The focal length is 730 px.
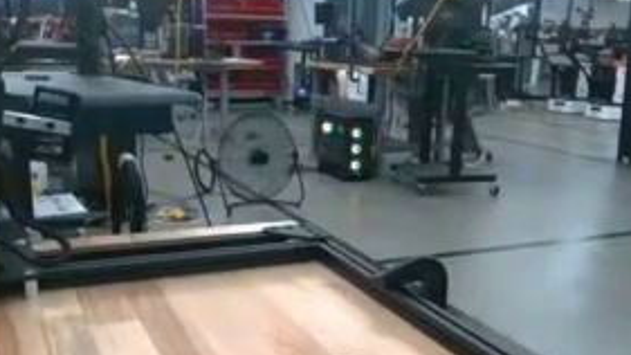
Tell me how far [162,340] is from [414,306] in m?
0.23

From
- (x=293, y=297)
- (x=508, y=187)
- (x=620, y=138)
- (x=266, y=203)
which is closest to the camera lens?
(x=293, y=297)

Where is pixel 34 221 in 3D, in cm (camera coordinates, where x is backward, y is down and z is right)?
(-73.9, 4.5, -28.1)

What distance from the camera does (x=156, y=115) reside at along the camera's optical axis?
121.7cm

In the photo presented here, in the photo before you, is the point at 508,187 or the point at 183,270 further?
the point at 508,187

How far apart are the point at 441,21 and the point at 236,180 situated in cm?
171.3

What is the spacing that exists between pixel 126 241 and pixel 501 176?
189.94 inches

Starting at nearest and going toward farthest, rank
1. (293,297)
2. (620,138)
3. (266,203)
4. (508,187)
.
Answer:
(293,297)
(266,203)
(508,187)
(620,138)

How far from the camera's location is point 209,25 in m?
5.25

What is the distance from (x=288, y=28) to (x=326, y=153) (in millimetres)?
959

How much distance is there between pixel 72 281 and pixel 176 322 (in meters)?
0.15

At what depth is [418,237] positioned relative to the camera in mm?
3932

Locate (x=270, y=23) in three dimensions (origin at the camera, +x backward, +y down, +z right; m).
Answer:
(-5.324, -1.063, -0.310)

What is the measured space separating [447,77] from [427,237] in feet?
4.67

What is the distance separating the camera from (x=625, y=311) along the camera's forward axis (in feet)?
9.70

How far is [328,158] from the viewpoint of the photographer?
5.17 meters

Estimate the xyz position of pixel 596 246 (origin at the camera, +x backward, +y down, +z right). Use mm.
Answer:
(-3850, 366, 1494)

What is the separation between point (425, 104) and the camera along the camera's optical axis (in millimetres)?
5014

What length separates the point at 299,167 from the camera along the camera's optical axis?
5166 millimetres

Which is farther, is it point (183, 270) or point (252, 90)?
point (252, 90)

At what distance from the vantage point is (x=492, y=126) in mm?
6694

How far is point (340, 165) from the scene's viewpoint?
5133mm

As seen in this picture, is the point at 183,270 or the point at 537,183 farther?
the point at 537,183
